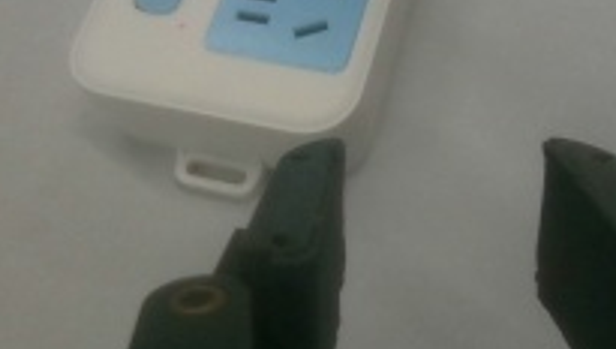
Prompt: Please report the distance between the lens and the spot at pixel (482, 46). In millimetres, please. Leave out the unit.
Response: 175

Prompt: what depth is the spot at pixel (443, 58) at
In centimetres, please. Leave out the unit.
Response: 17.5

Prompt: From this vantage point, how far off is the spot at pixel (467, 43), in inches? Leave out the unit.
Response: 6.9

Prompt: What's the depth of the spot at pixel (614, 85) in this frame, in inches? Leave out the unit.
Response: 6.5

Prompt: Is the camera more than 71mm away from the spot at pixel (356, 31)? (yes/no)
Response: yes

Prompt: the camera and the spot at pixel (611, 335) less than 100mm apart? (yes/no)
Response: yes

